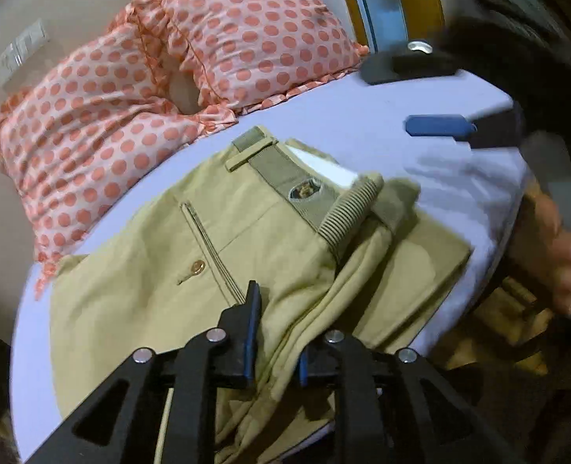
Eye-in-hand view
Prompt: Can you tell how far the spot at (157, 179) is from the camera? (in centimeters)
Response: 33.5 cm

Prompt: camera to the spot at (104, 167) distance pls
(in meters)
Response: 0.322 m

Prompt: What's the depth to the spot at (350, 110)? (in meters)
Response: 0.309 m

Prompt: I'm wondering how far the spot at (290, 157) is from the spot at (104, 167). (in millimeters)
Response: 341 mm

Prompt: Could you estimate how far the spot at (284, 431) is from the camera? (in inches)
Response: 3.4 in

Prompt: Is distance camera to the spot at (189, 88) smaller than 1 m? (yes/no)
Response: yes

